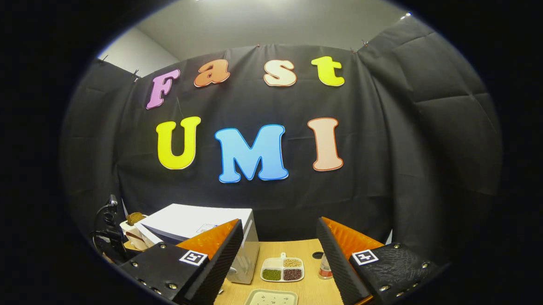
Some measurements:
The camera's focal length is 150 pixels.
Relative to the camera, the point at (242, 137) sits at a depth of 70.3 cm.
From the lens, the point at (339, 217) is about 65.4 cm away.
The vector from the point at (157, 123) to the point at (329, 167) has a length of 104.1 cm.
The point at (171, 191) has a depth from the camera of 67.8 cm.
